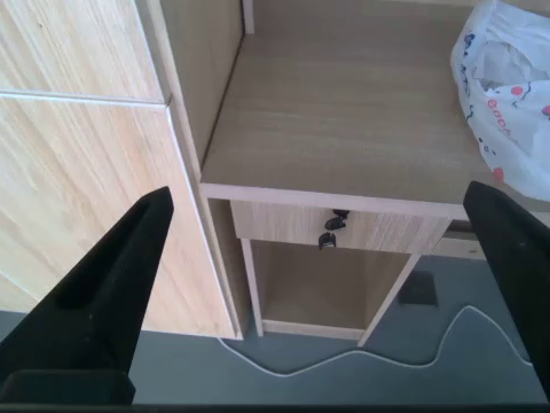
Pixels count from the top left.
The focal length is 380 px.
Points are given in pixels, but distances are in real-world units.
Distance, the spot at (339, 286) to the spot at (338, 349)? 185 millimetres
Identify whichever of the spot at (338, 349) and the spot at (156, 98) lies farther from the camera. The spot at (338, 349)
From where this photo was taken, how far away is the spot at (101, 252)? 96 millimetres
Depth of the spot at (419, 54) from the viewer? 618 millimetres
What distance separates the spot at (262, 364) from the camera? 1004 millimetres
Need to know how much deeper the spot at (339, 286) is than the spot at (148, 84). 638 millimetres
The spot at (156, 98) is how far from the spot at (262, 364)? 832 millimetres
